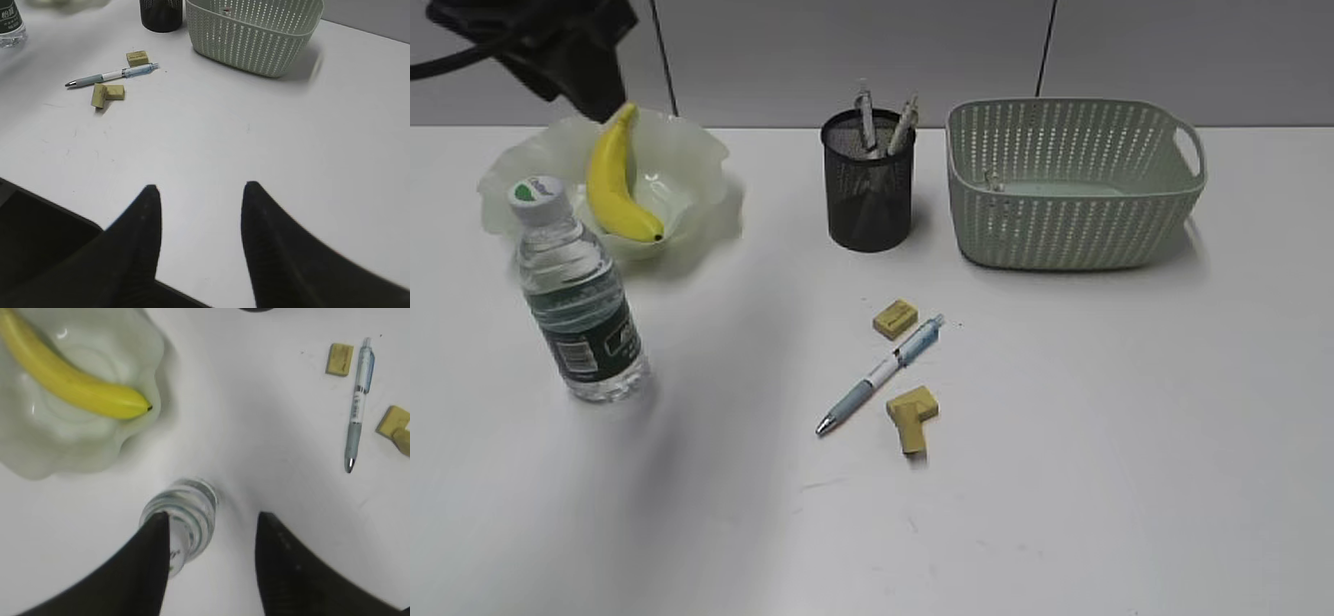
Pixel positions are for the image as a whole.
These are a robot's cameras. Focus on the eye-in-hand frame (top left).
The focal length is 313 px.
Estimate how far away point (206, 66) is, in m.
0.529
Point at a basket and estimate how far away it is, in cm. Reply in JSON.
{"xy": [256, 33], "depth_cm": 45.5}
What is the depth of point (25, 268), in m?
1.017
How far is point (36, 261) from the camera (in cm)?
103.2
